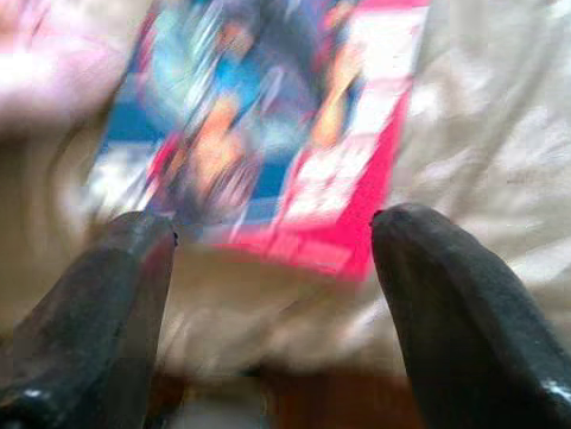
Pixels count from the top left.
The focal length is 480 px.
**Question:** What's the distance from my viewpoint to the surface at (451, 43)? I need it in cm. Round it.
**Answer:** 28

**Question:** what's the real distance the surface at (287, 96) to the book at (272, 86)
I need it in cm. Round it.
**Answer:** 1

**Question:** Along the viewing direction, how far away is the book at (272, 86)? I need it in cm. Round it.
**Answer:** 25

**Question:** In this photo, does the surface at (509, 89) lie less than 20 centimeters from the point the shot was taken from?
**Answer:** No

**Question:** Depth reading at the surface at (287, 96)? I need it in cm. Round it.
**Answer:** 25

